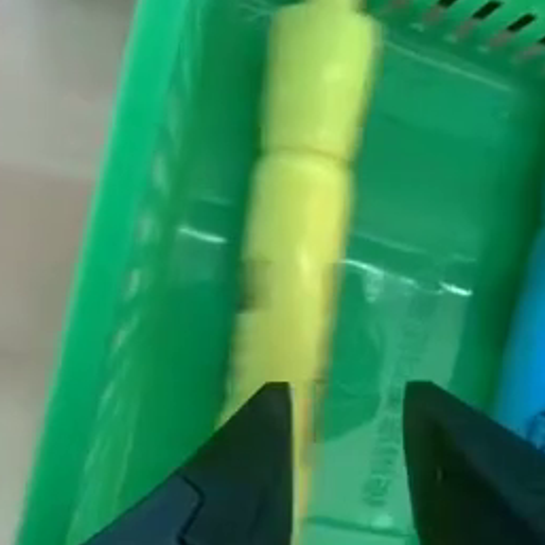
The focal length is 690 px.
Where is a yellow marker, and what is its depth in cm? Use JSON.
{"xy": [325, 37], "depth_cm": 11.5}
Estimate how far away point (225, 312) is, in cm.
13.1
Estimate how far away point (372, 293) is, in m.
0.14
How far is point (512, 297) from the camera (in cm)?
14.5
